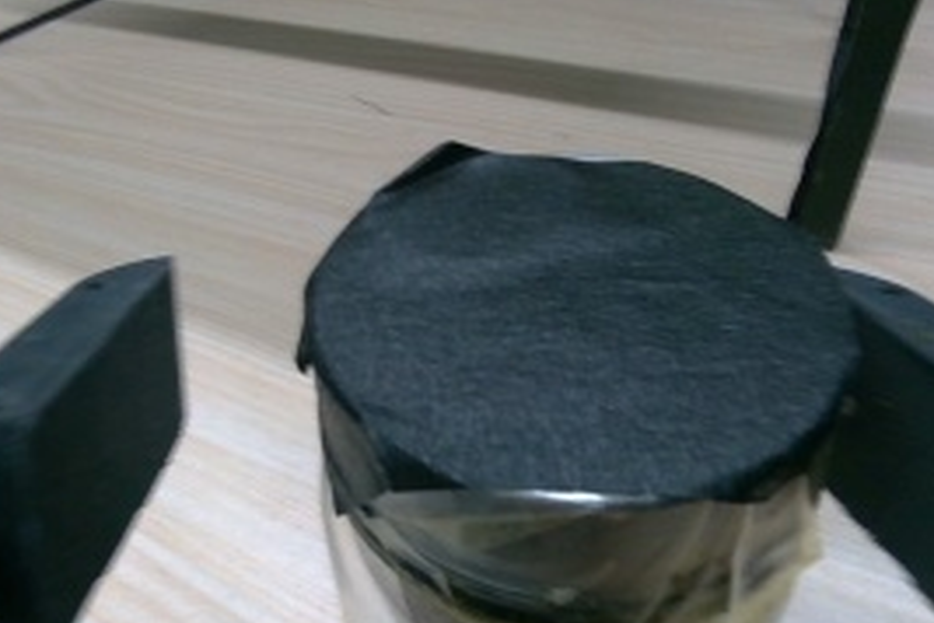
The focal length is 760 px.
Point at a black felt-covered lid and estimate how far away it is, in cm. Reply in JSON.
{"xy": [575, 334], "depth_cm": 7.3}
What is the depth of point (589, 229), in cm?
8.6
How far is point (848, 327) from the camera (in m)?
0.062
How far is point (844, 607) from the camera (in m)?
0.155
